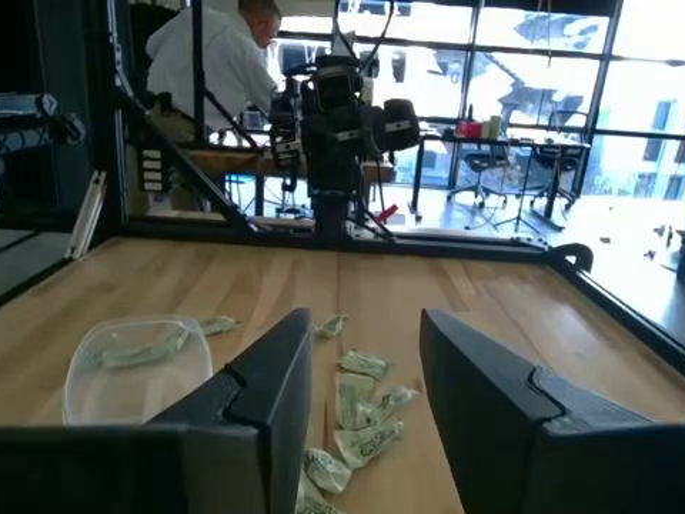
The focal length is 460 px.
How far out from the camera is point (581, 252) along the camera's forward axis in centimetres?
75.1

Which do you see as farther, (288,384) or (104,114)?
(104,114)

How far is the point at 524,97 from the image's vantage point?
422.4 centimetres

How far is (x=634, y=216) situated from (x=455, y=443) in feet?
16.043

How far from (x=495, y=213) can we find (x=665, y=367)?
360.1cm

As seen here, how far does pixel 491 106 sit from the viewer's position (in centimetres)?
424.3

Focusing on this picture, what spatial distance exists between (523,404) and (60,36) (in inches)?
127.11

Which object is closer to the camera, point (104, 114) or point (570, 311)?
point (570, 311)

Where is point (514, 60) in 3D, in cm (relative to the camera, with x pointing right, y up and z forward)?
(153.2, 175.0, 415.4)

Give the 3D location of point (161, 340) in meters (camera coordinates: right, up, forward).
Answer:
(-0.176, -0.081, 0.449)

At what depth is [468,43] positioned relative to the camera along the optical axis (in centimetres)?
413.4

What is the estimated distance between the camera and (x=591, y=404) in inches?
2.57

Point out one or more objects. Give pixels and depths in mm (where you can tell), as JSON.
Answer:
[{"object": "bin", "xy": [136, 356], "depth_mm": 420}, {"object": "person", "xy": [223, 64]}]

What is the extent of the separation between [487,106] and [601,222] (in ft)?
4.687

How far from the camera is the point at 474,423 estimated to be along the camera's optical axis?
7.9 centimetres

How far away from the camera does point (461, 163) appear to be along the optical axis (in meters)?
4.080

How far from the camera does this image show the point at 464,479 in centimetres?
8.4

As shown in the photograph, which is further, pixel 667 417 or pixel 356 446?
pixel 667 417
